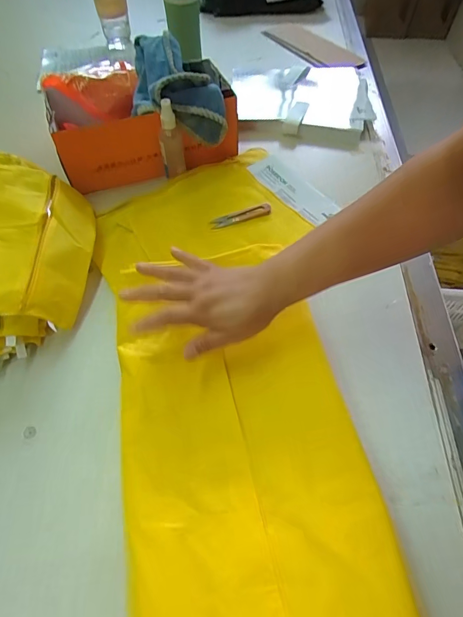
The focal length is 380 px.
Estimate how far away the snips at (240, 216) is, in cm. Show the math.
Edges: (210, 225), (271, 207)
True span ≈ 10.3 cm
Span in the image = √((271 − 210)² + (225 − 207)²) = 64 px
Distance from the camera = focal length × true span ÷ span in the image = 380 × 10.3 ÷ 64 = 61.2 cm
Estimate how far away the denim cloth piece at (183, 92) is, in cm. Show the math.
Edges: (136, 37), (219, 143)
True span ≈ 22.3 cm
Span in the image = √((219 − 136)² + (143 − 37)²) = 135 px
Distance from the camera = focal length × true span ÷ span in the image = 380 × 22.3 ÷ 135 = 62.8 cm
